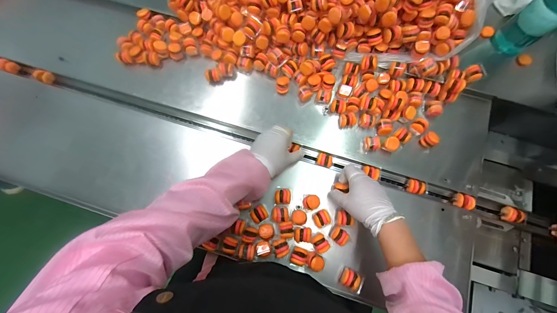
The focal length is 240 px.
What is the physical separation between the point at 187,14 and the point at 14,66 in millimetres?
429

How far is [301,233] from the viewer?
0.460 metres

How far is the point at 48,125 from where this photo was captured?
1.311 metres

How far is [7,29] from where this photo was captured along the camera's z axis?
799mm

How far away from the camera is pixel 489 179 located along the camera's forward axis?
0.517m

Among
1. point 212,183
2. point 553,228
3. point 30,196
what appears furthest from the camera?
point 30,196

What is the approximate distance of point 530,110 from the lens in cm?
60.5

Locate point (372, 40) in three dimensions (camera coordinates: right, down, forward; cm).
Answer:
(20.9, -25.6, 52.3)

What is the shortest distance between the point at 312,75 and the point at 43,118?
152.4 centimetres

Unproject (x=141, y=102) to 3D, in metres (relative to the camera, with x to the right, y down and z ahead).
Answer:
(-0.331, -0.132, 0.574)

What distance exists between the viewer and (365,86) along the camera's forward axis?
1.734 ft

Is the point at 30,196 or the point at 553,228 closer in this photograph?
the point at 553,228

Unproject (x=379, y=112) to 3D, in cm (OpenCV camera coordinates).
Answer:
(22.1, -9.7, 52.0)

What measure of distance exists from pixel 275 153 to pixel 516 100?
697mm

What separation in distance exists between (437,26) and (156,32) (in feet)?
2.068

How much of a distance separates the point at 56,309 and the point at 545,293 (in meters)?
0.905

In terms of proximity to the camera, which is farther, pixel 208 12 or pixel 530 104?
pixel 530 104

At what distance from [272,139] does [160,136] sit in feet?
0.839

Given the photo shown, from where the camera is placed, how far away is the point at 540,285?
1.820 feet

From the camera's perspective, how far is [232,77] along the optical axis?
0.565 metres

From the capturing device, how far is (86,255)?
10.98 inches

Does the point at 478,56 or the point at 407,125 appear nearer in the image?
the point at 407,125

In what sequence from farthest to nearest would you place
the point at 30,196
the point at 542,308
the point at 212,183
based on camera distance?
the point at 30,196
the point at 542,308
the point at 212,183
